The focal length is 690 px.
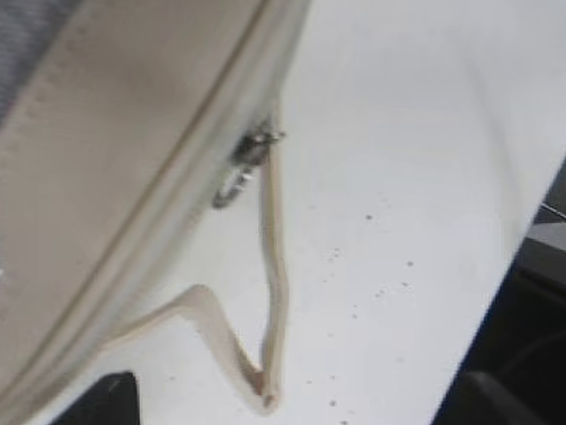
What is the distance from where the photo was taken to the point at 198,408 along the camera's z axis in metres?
0.257

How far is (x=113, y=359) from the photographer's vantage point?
25.4 cm

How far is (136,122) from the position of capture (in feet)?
0.401

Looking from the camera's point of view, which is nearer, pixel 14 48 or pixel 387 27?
pixel 14 48

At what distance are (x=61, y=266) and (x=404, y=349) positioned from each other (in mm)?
174

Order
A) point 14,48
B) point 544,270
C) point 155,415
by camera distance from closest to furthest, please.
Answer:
point 14,48 < point 155,415 < point 544,270

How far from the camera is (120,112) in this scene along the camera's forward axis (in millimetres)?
122

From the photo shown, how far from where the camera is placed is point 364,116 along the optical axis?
0.267 m

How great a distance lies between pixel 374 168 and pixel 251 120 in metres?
0.145

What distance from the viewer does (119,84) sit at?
12.2 centimetres

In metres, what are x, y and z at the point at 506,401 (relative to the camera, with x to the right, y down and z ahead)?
(0.033, 0.028, 0.104)

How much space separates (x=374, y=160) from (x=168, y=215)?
0.155 meters

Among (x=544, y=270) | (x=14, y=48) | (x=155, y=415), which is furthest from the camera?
(x=544, y=270)

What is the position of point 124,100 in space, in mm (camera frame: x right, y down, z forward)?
(-28, -19, 122)

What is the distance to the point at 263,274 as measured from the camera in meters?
0.261

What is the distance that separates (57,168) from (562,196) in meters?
1.029

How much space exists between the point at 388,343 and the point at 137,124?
0.171 m

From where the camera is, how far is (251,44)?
0.125 m

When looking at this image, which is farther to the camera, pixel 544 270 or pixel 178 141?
pixel 544 270

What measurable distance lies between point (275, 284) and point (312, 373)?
0.037 m

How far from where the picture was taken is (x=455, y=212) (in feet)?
0.886

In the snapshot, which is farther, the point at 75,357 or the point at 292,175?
the point at 292,175

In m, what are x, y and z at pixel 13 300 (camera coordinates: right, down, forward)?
(-0.047, 0.015, 0.121)
